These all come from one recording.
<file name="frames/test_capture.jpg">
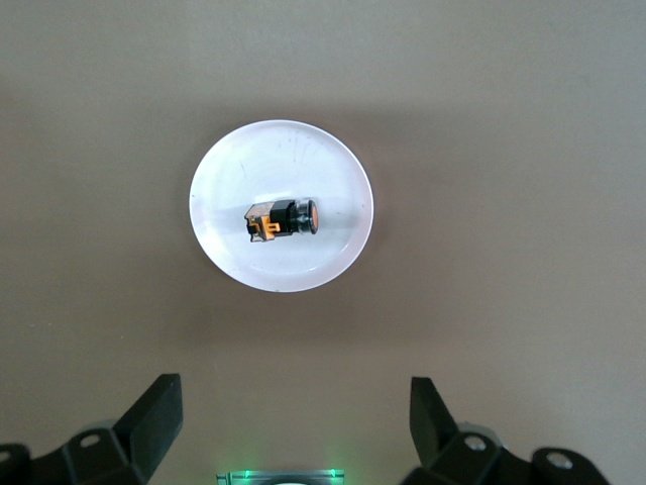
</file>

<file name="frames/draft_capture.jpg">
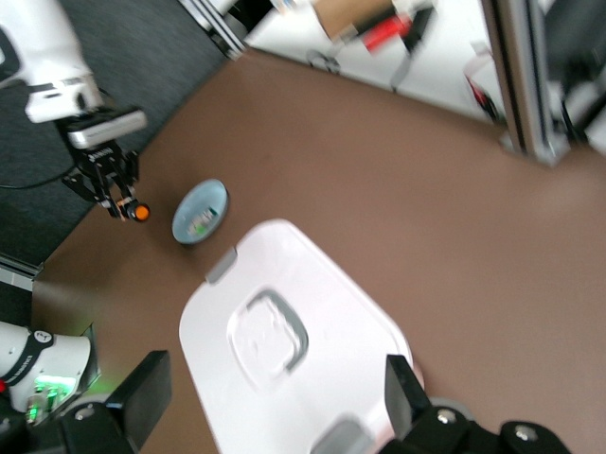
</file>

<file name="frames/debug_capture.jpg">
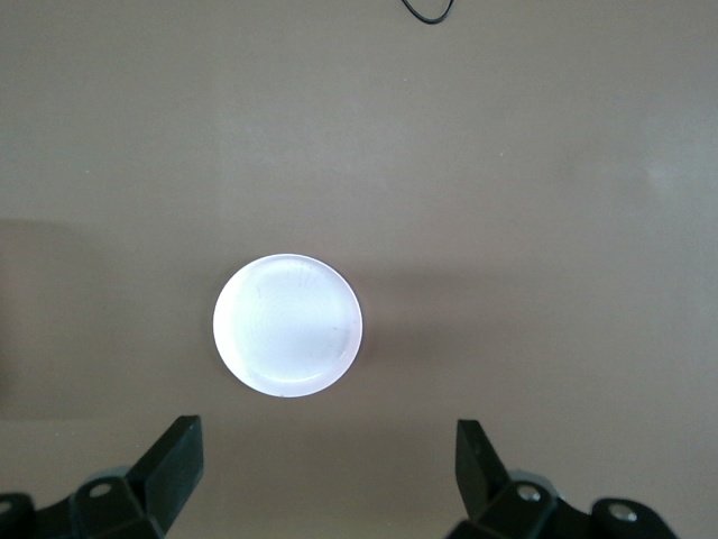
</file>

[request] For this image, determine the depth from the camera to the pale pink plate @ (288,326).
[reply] about 21.9 inches
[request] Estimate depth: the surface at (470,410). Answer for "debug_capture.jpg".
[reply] about 23.1 inches
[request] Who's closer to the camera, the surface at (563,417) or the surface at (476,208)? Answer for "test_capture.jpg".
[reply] the surface at (476,208)
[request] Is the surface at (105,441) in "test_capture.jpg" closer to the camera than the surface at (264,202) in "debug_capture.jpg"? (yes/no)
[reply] yes
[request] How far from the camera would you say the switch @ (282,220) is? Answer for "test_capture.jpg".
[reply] about 14.8 inches
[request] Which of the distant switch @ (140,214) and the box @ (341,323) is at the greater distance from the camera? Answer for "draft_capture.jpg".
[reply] the distant switch
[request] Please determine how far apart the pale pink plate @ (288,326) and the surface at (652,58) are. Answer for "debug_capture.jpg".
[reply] about 22.1 inches
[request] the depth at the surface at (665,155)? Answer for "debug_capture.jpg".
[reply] about 21.6 inches
